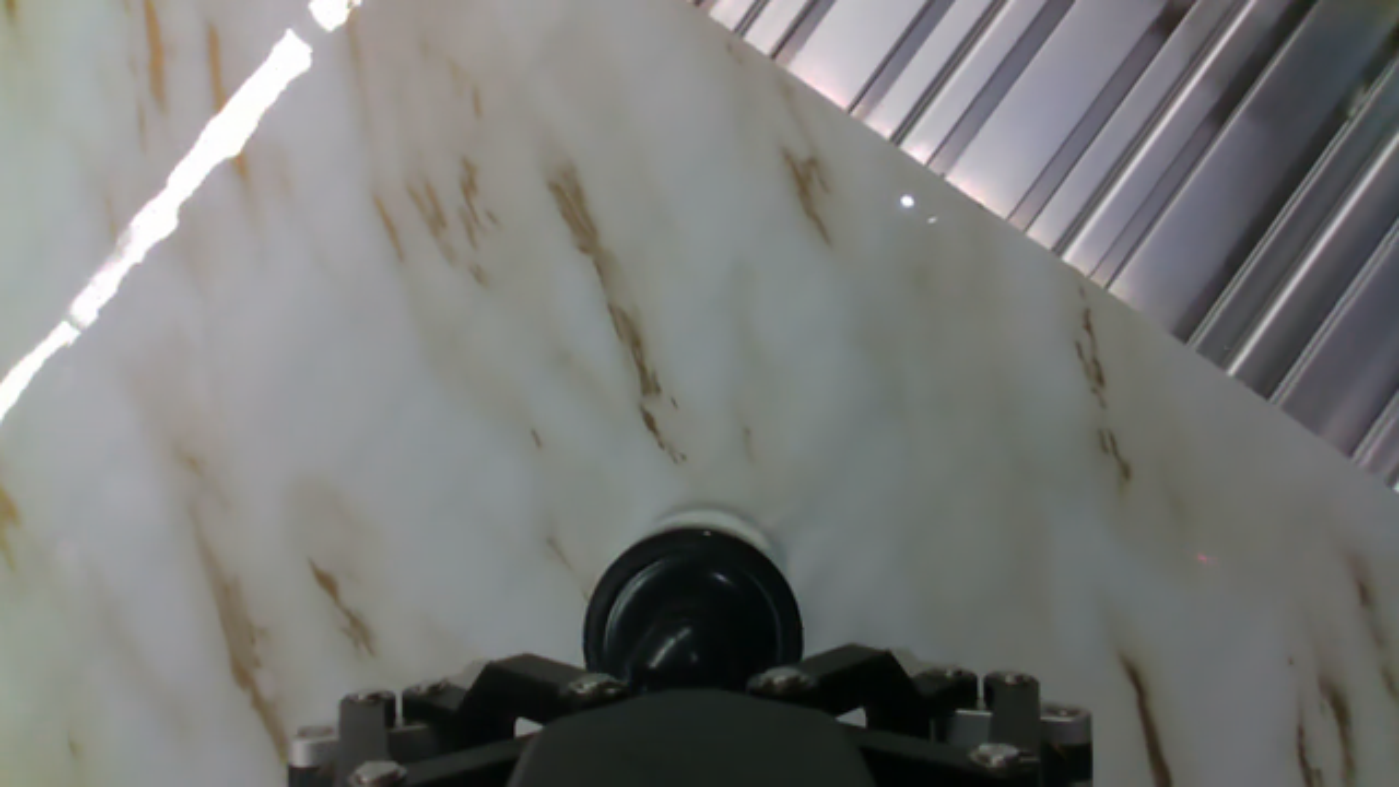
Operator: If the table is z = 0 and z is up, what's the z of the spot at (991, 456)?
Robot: ~0.0 cm.
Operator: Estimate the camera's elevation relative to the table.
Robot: ~40.5 cm.
